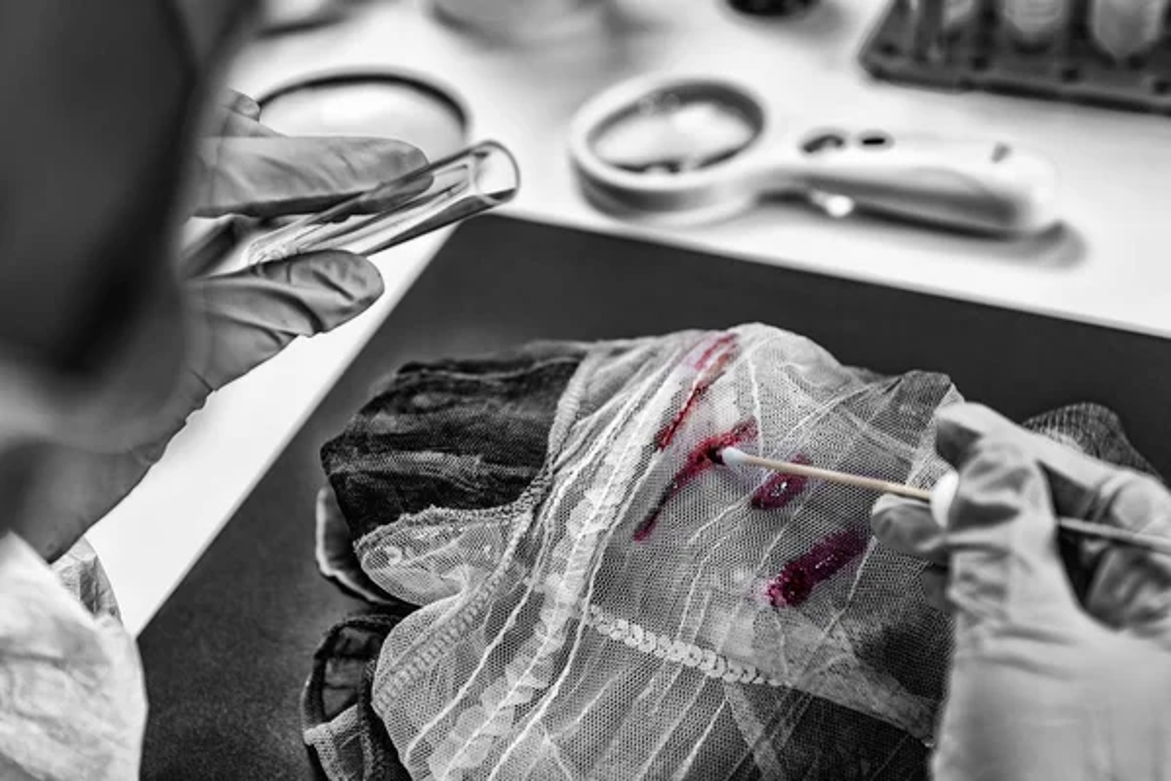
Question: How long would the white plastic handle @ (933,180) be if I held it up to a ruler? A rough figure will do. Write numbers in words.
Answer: one hundred nine millimetres

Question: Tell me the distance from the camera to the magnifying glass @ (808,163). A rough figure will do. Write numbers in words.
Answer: eight hundred sixty-four millimetres

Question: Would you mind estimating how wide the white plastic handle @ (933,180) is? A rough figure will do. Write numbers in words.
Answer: thirty-three millimetres

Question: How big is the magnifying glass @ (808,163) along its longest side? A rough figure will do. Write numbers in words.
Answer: two hundred five millimetres

